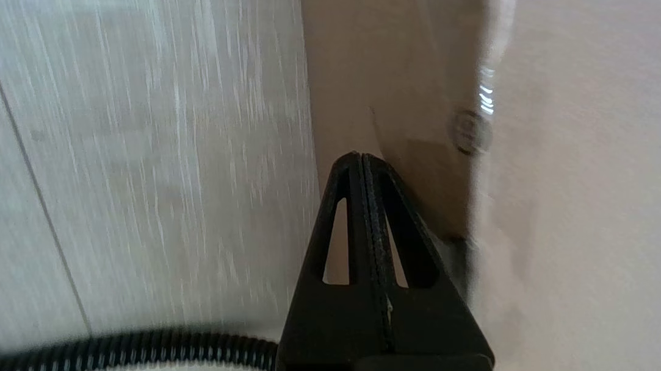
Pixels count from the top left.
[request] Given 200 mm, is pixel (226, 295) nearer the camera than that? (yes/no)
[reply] No.
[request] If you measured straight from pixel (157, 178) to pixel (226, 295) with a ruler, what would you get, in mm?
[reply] Close to 107 mm.
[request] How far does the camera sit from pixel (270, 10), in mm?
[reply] Around 199 mm.
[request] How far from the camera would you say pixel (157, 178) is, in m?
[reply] Close to 0.227 m.
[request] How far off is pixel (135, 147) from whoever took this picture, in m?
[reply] Roughly 0.213 m.
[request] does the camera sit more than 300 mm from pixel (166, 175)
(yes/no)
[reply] No.
